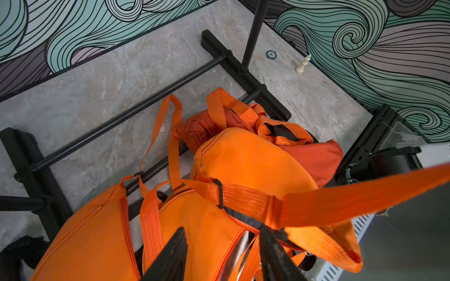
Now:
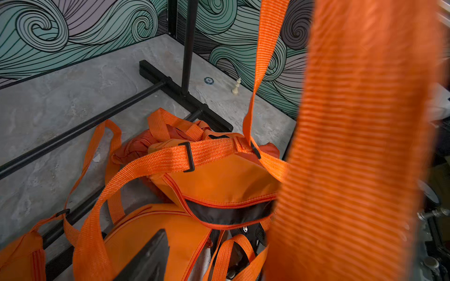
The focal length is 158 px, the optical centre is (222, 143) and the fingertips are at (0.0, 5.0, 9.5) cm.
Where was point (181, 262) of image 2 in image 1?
[225, 240]
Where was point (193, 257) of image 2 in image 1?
[234, 239]
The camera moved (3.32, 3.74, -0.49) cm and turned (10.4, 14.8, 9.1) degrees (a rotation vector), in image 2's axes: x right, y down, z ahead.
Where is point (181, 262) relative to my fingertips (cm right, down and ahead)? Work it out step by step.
Same point in image 1: (225, 240)
Lens distortion: small
Without the rotation = (225, 240) rotated by (-10.4, -14.8, -9.1) degrees = (202, 289)
Shift in y = 289 − 262 = 27 px
Pixels from centre = 289 − 143 = 146 px
Depth = (focal length × move down − pixels from centre × move ahead) / shift = (158 × 3.74 − 146 × (-0.49)) / 27 = (590.92 − (-71.54)) / 27 = 662.46 / 27 = 24.5 cm
Right of the camera ≈ -6.3 cm
Down from the camera ≈ 17.4 cm
Offset = (right, down, depth) − fingertips = (-6.3, 17.4, 24.5) − (0.0, 5.0, 9.5) = (-6.3, 12.4, 15.0) cm
Between the fingers? no
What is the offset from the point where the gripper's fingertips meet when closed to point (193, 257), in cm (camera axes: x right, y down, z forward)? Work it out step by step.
Same point in image 1: (234, 239)
Lens distortion: small
Without the rotation = (234, 239) rotated by (-10.4, -14.8, -9.1) degrees = (212, 283)
Shift in y = 283 − 257 = 26 px
Pixels from centre = 283 − 143 = 140 px
Depth = (focal length × move down − pixels from centre × move ahead) / shift = (158 × 3.74 − 140 × (-0.49)) / 26 = (590.92 − (-68.6)) / 26 = 659.52 / 26 = 25.4 cm
Right of the camera ≈ -4.7 cm
Down from the camera ≈ 17.2 cm
Offset = (right, down, depth) − fingertips = (-4.7, 17.2, 25.4) − (0.0, 5.0, 9.5) = (-4.7, 12.2, 15.9) cm
Between the fingers? no
